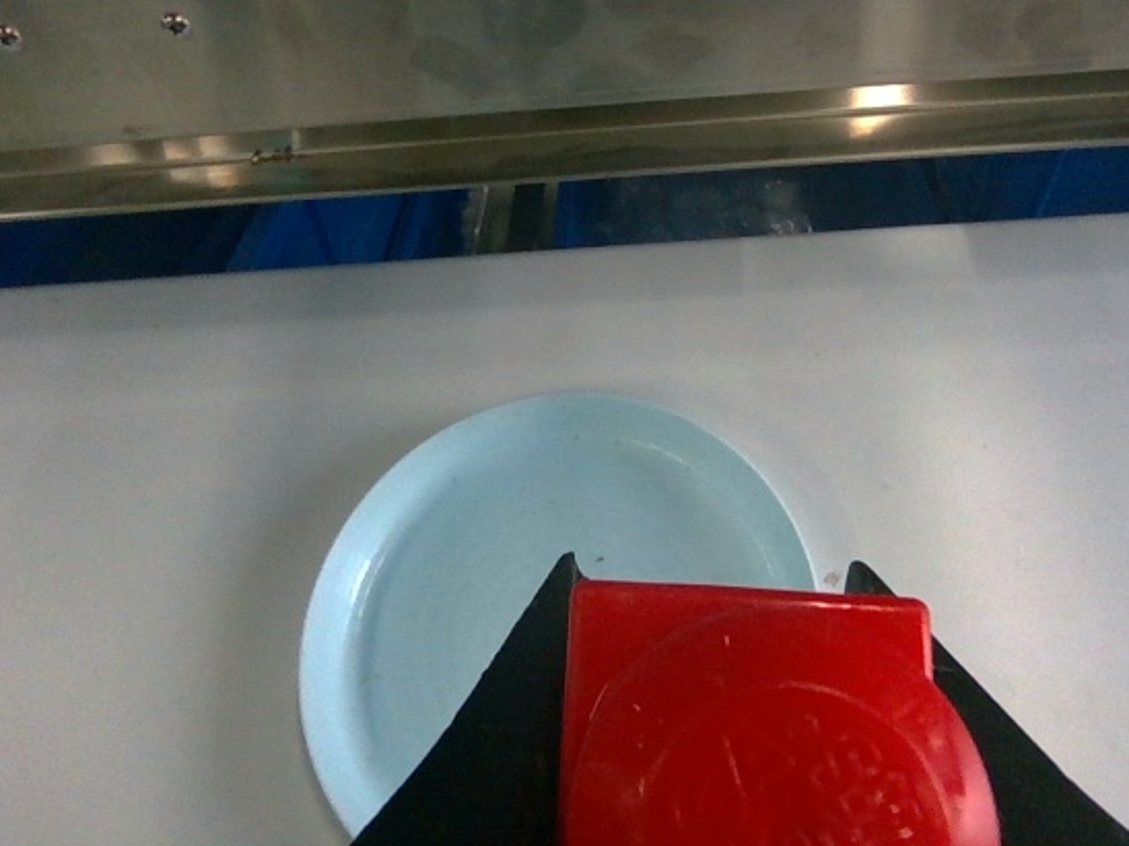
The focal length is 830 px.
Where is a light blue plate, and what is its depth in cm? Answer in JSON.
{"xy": [479, 567], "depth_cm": 32.0}
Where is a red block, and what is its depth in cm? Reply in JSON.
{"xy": [753, 742], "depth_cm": 6.3}
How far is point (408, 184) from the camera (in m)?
0.32
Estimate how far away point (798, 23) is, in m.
0.27
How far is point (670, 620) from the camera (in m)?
0.07
